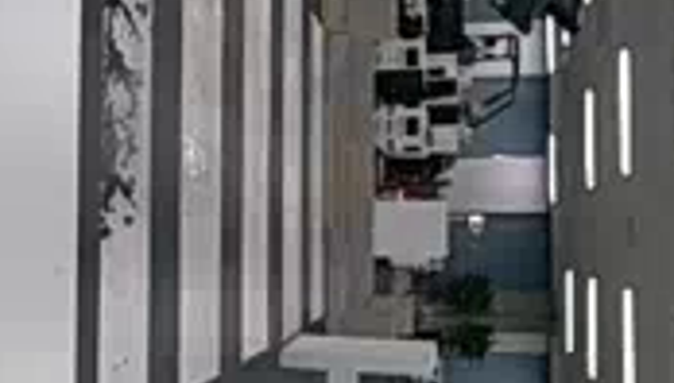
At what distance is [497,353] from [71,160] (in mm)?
13052

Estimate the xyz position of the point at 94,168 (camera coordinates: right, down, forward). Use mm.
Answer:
(-725, -69, 2459)

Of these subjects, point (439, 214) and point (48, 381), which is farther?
point (439, 214)

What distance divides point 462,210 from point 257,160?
29.485ft

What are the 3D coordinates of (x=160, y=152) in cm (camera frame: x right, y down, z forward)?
(-64.4, -14.1, 301.5)

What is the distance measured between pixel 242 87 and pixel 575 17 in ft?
11.194

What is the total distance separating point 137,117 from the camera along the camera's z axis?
2790 mm

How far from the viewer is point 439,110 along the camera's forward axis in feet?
32.729

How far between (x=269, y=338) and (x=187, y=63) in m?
1.909

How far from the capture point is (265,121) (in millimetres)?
4648

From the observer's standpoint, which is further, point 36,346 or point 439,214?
point 439,214

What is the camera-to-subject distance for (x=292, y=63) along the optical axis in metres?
5.403

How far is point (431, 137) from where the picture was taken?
32.268ft

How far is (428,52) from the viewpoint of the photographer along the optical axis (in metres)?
9.892

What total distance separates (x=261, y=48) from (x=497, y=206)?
29.784 ft

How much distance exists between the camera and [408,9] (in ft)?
30.434

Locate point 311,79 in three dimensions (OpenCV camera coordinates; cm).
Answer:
(-19.4, -80.5, 604.8)

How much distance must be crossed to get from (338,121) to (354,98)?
60.4 centimetres

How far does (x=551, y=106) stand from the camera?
42.300 ft

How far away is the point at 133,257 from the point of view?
9.036 ft
